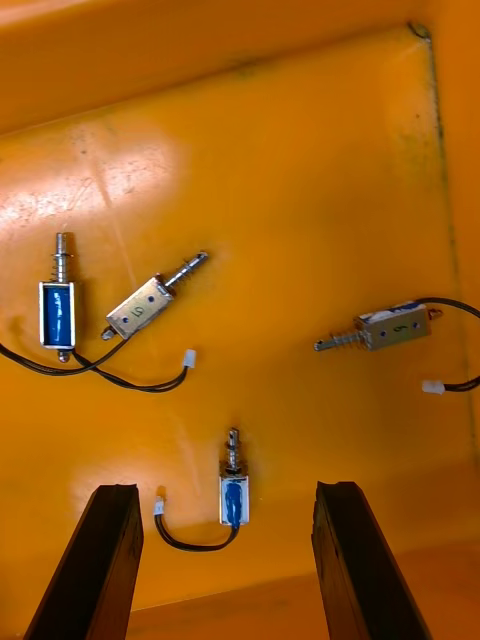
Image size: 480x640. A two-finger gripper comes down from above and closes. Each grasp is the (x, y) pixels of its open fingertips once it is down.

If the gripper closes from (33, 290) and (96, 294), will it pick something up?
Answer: Yes

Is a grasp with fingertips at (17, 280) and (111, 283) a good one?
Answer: Yes

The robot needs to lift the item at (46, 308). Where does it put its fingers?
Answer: [[27, 359], [106, 256]]

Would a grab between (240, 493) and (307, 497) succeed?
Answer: No

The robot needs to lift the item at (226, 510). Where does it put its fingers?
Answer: [[199, 490], [267, 494]]

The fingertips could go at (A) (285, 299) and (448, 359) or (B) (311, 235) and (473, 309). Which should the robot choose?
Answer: A

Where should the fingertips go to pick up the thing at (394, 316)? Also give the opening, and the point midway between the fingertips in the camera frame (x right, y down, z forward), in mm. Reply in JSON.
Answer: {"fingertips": [[356, 292], [371, 362]], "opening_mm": 37, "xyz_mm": [65, 9, 191]}

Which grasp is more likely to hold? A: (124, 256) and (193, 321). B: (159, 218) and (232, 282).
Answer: A

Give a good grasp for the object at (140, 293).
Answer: [[135, 258], [188, 318]]

